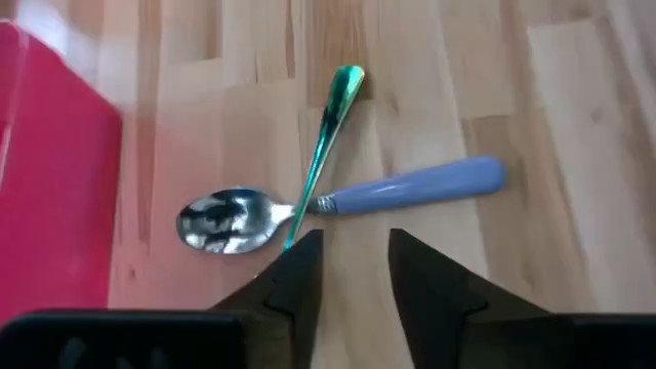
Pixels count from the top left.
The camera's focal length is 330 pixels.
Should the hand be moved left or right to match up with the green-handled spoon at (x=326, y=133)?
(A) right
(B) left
(B)
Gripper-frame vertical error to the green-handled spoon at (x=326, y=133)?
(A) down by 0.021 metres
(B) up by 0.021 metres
(B)
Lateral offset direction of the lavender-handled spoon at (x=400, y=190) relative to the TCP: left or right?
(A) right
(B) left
(A)
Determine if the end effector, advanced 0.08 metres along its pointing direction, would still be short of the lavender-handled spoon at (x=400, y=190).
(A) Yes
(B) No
(B)
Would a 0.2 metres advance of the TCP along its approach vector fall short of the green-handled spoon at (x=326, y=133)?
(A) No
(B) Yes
(A)
